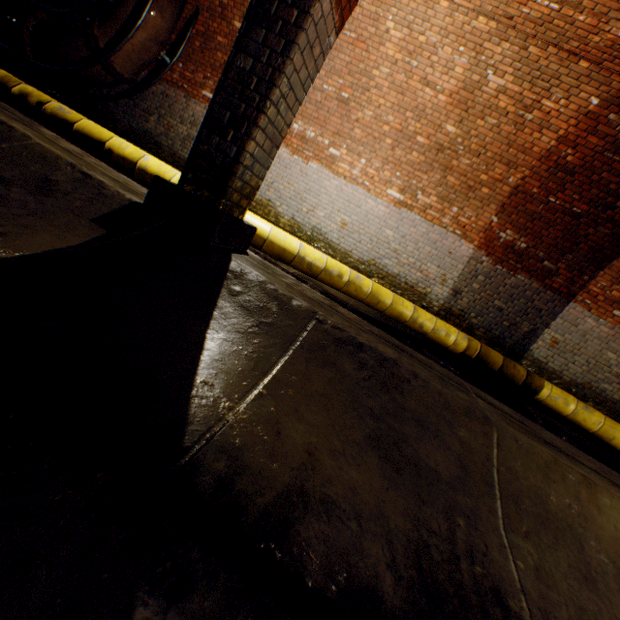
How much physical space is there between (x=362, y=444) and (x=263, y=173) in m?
2.19

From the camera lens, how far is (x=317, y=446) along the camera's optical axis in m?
1.29

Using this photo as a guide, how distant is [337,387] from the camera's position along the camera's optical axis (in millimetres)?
1650

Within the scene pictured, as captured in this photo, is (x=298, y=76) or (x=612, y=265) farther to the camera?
(x=612, y=265)

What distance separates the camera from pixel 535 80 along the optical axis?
486 cm

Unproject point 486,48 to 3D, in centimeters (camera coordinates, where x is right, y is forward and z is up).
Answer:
(277, 486, 409)

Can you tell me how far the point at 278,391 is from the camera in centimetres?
146

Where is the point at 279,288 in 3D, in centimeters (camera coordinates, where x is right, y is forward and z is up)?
(-21, 212, 15)

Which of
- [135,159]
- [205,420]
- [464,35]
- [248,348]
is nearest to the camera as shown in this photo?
[205,420]

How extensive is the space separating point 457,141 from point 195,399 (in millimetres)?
6854

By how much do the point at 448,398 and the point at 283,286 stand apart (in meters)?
1.30

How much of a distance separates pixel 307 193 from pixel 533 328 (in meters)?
5.62

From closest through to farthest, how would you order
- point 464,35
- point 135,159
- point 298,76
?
point 298,76
point 135,159
point 464,35

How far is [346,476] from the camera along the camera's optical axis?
1223 mm

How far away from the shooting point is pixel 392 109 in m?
6.19

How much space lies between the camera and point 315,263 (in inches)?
183

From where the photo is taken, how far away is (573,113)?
4.93m

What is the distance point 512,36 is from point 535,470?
233 inches

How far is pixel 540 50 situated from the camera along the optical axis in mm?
4520

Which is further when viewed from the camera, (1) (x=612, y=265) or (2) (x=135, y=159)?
(1) (x=612, y=265)

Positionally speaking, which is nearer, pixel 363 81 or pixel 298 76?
pixel 298 76

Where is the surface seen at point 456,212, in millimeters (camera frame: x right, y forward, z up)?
(3040, 6422, 2017)

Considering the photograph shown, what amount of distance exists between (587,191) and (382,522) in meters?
7.07
